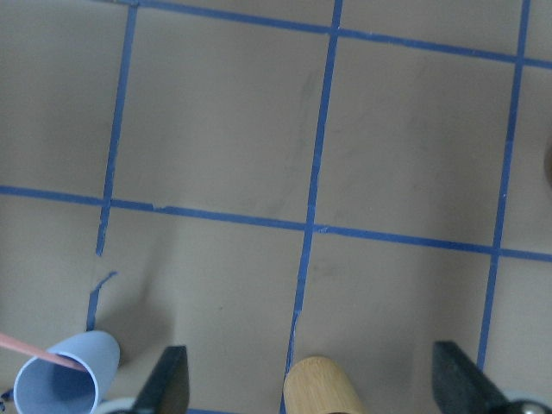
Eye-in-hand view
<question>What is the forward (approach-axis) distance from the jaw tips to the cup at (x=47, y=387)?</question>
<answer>242 mm</answer>
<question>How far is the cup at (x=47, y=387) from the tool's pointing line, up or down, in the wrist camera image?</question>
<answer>160 mm down</answer>
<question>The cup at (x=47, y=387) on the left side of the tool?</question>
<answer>yes</answer>
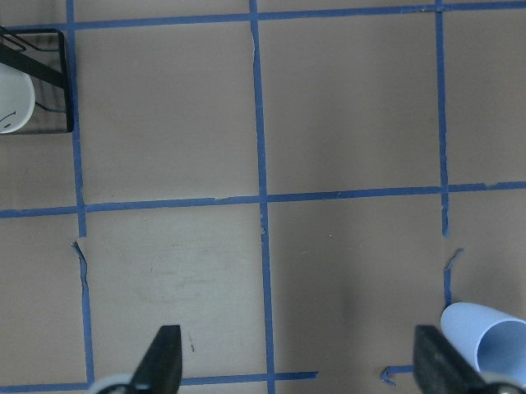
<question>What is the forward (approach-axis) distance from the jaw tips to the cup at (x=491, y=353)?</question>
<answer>294 mm</answer>
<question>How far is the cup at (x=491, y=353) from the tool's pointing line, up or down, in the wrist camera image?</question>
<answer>168 mm down</answer>
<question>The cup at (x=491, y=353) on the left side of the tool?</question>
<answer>no</answer>
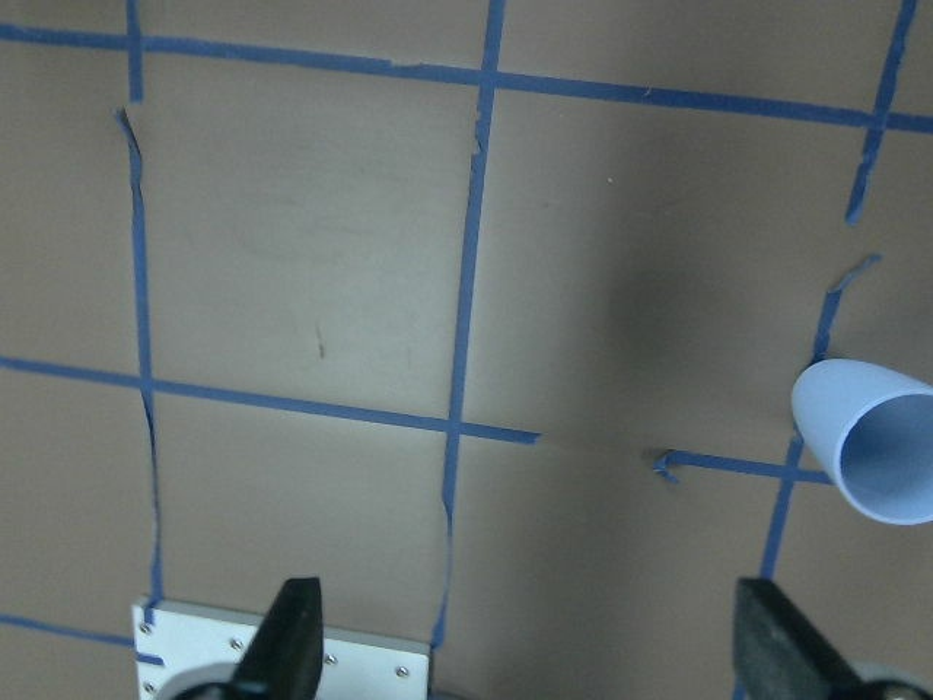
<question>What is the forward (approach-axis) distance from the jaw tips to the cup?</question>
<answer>203 mm</answer>
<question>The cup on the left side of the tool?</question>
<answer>no</answer>
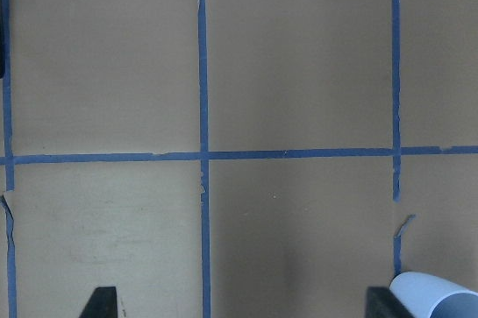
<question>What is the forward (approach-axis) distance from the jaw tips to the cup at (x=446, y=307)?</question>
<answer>302 mm</answer>
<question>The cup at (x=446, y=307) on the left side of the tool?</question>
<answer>no</answer>
